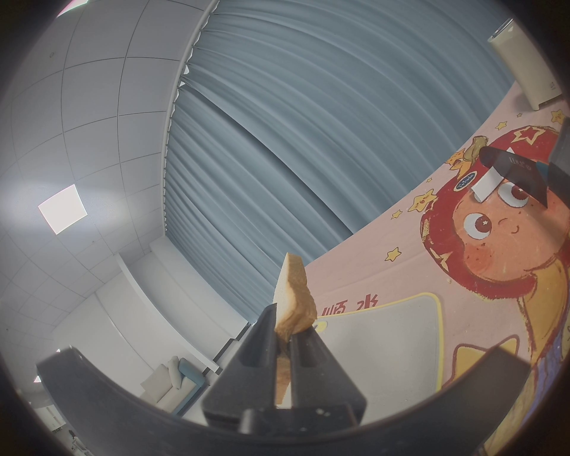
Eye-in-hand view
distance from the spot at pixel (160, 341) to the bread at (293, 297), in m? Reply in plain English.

The real-world distance between the spot at pixel (160, 341) and the bread at (293, 297) is approximately 3.855 m.

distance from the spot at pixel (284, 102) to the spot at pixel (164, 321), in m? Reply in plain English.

The real-world distance between the spot at pixel (284, 102) and the spot at pixel (164, 321) is approximately 3.440 m.

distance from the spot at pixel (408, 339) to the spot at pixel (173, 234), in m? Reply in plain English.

The real-world distance between the spot at pixel (408, 339) and the spot at pixel (173, 234) is approximately 3.625 m.

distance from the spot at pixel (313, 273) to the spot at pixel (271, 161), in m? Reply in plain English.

The real-world distance between the spot at pixel (313, 273) and the spot at pixel (271, 161) is approximately 0.845 m.

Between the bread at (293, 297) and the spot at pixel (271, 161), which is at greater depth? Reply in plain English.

Between the bread at (293, 297) and the spot at pixel (271, 161), the one lying at greater depth is the spot at pixel (271, 161).

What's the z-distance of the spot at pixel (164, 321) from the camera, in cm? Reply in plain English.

In camera coordinates, the spot at pixel (164, 321) has a depth of 198.9 cm.

